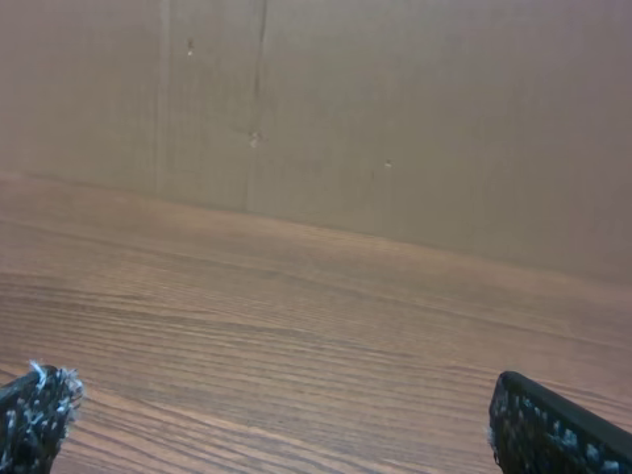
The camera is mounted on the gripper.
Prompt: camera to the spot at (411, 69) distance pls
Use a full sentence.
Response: In this image, the depth of the spot at (411, 69) is roughly 548 mm.

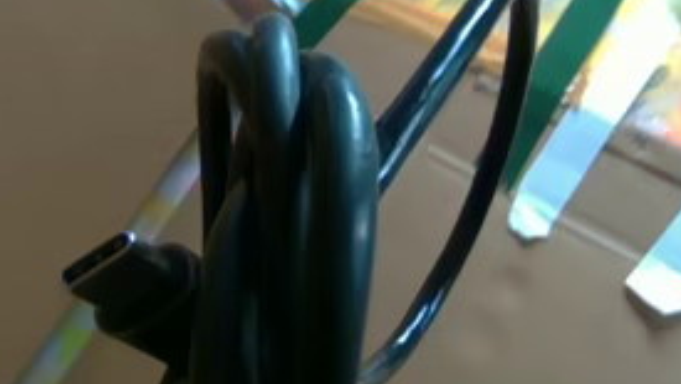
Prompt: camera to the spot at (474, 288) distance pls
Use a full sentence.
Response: In this image, the depth of the spot at (474, 288) is roughly 837 mm.

